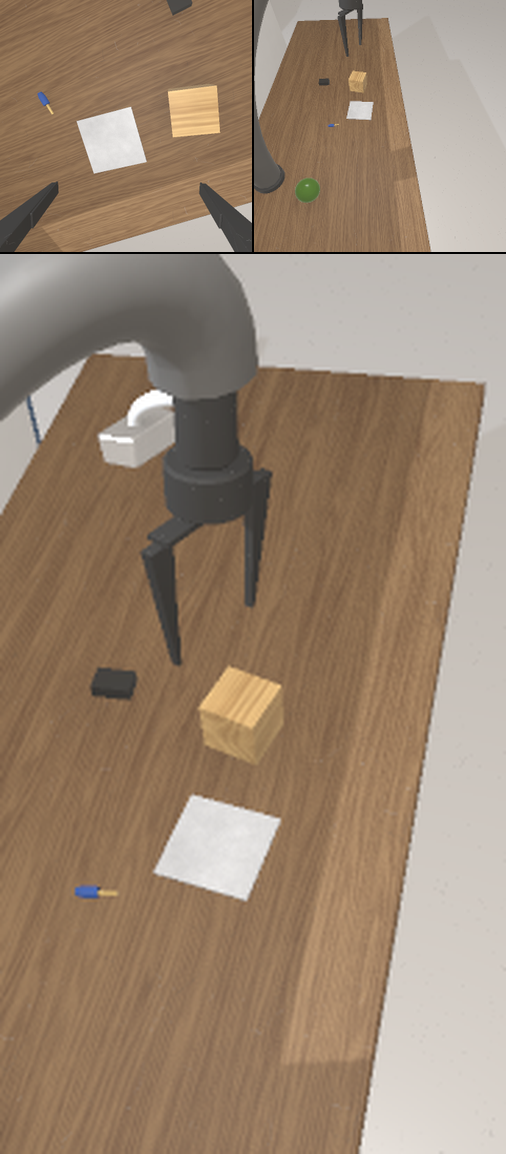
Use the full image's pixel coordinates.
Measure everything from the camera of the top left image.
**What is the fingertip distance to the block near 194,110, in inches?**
My estimate: 6.5 in.

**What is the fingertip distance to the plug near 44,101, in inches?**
My estimate: 10.5 in.

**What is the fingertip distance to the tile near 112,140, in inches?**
My estimate: 8.7 in.

